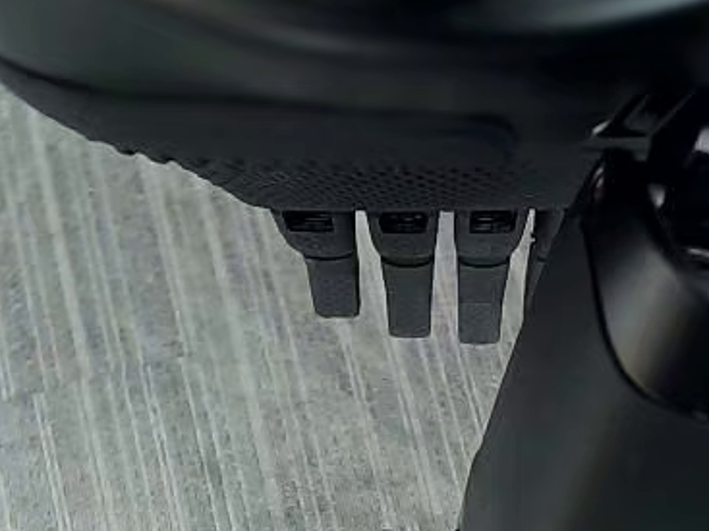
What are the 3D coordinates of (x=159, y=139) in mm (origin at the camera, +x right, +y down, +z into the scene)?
(-20, -13, 69)

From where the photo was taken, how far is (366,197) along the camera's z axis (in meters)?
0.085

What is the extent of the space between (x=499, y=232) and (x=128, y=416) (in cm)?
60.9

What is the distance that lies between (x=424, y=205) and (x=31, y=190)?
0.717m

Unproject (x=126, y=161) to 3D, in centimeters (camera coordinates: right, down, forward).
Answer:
(-23.9, -10.9, 69.5)

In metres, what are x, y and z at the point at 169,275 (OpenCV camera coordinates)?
(-0.191, 0.012, 0.662)

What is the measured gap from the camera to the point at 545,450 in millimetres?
66

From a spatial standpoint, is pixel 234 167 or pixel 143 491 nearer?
pixel 234 167

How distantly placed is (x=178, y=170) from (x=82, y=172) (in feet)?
0.341

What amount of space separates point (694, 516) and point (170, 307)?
25.16 inches

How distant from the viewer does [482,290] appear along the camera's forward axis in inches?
5.57

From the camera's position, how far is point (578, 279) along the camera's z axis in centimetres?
6.1

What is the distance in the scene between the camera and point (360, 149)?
0.068 metres

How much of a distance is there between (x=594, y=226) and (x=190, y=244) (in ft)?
2.086

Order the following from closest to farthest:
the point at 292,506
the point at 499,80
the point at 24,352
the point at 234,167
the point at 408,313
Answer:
the point at 499,80 < the point at 234,167 < the point at 408,313 < the point at 292,506 < the point at 24,352

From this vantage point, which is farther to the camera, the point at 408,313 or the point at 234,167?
the point at 408,313

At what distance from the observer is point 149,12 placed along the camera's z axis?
0.053m

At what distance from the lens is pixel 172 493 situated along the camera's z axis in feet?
2.021

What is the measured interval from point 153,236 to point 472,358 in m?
0.362

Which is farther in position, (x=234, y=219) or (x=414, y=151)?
(x=234, y=219)

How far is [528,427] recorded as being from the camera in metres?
0.069

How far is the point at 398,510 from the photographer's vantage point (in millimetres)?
570

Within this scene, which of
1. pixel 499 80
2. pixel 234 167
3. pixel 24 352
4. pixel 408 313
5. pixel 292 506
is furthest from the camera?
pixel 24 352
